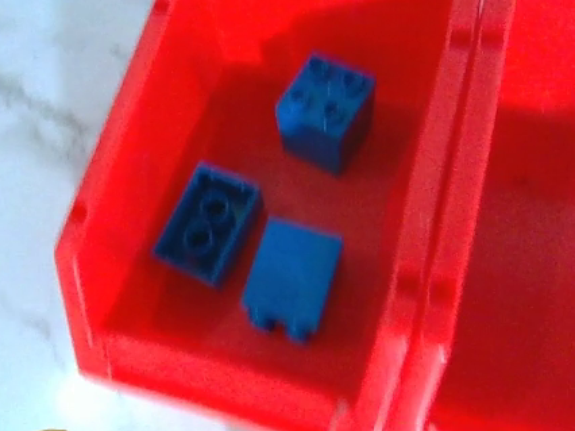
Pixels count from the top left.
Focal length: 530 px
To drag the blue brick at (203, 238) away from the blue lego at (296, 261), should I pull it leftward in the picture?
Yes.

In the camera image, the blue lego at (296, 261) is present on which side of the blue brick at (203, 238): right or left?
Right.

